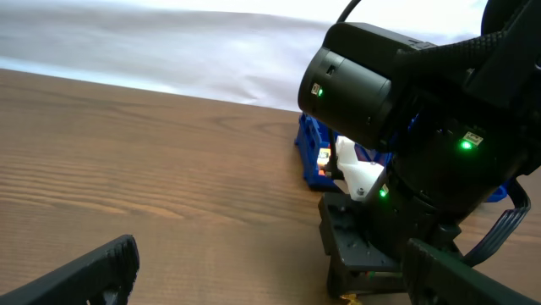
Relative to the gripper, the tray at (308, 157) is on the right.
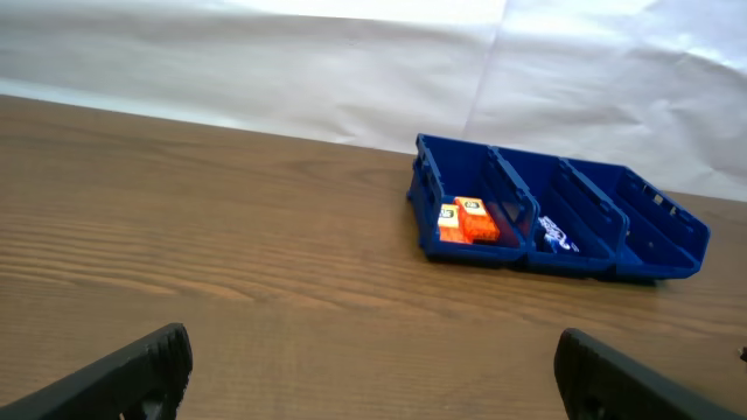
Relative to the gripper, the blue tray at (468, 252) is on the right.
